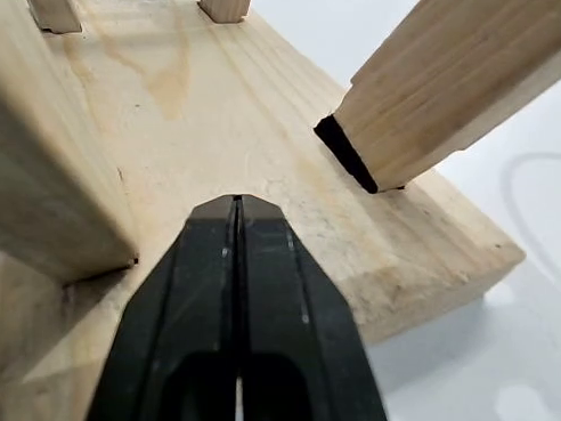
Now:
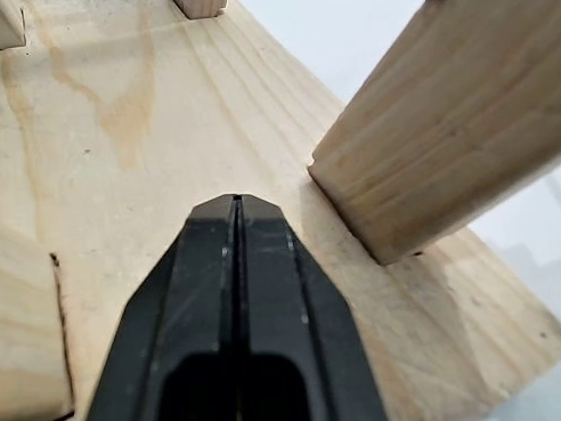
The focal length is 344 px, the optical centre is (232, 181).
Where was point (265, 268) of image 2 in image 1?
on the gripper
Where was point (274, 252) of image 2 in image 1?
on the gripper
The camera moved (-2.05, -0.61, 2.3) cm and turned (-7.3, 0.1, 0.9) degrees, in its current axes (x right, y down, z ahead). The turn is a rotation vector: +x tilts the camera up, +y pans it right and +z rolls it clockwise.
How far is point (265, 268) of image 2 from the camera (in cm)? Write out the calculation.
In image 1: it moves with the camera, so can't triangulate
Depth ≈ 6.5 cm
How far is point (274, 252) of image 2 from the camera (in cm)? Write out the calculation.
In image 1: it moves with the camera, so can't triangulate
Depth ≈ 6.8 cm
